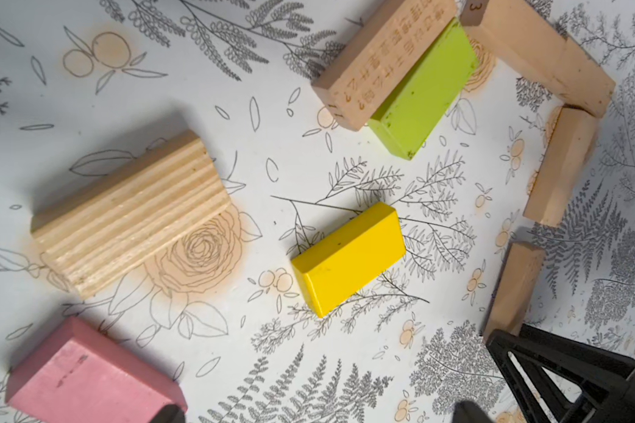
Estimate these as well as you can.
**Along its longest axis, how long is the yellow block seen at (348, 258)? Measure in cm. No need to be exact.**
6 cm.

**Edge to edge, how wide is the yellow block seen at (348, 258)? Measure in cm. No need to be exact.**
3 cm.

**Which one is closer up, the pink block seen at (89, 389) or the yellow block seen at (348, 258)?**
The pink block.

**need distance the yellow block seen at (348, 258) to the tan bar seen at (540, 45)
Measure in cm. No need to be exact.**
16 cm.

